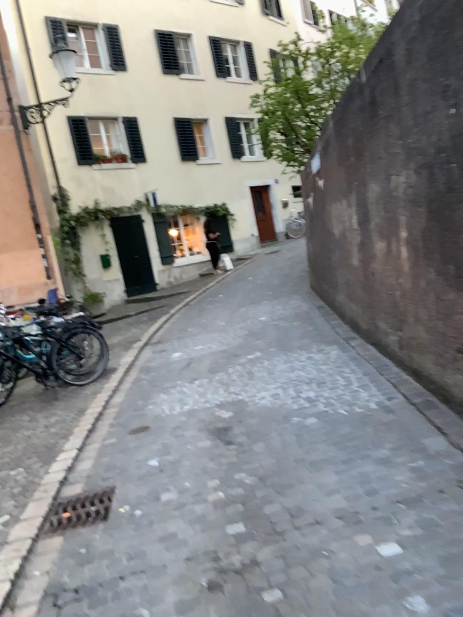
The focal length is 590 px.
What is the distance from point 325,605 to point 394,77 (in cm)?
371

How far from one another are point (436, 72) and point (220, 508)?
2804 mm

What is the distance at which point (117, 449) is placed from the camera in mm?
4441

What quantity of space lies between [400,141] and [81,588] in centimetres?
361

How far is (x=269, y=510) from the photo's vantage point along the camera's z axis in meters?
3.02

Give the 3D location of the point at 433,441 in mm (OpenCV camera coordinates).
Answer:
(1165, 766, 3383)

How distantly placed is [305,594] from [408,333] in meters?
2.73

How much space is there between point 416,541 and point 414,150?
2.67m

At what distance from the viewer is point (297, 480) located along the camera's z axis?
329cm

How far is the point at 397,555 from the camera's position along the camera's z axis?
2.40 metres

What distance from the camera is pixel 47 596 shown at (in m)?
2.66

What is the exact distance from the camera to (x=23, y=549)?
10.3 ft

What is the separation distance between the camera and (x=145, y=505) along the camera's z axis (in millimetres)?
3400

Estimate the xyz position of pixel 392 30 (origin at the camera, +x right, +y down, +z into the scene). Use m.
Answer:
(1.21, -2.09, 4.41)

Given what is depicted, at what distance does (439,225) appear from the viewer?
373cm

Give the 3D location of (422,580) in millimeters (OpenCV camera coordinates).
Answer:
(721, 1025, 2218)

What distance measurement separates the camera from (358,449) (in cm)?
351
